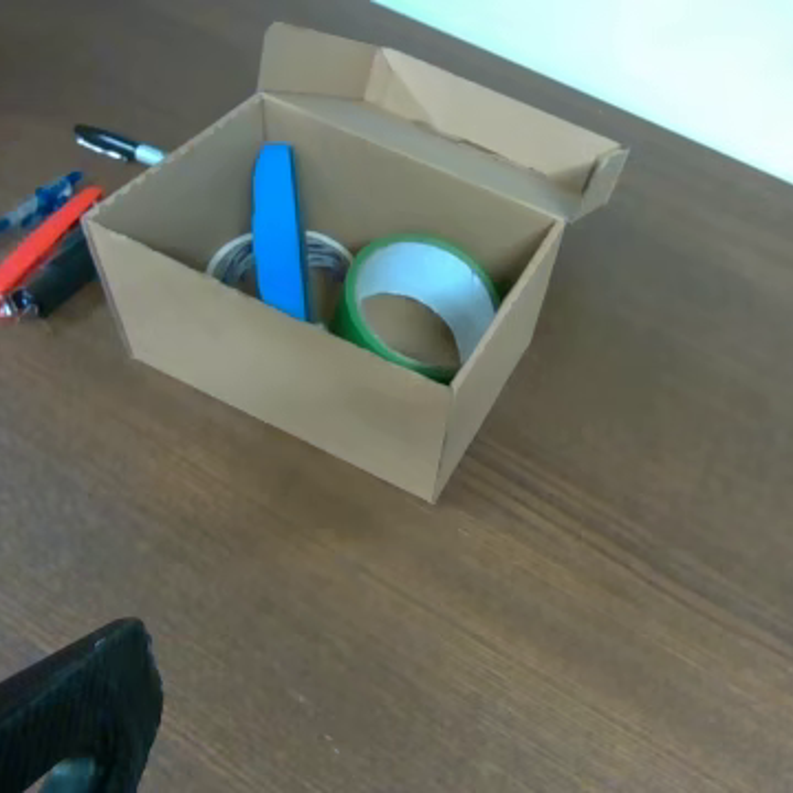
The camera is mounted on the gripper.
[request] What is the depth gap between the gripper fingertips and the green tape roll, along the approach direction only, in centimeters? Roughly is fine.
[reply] around 33 centimeters
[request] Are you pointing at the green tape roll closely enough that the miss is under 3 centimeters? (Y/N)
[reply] N
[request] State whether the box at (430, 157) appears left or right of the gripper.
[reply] left
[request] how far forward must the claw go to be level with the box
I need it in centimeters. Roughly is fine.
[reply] around 35 centimeters
